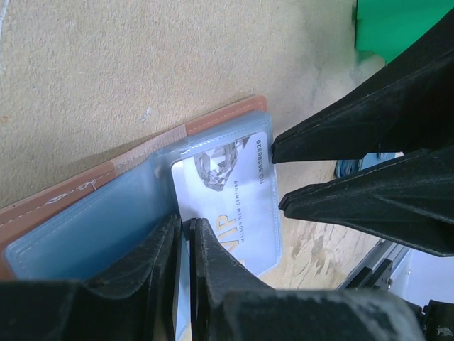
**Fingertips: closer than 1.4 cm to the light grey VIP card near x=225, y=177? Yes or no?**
no

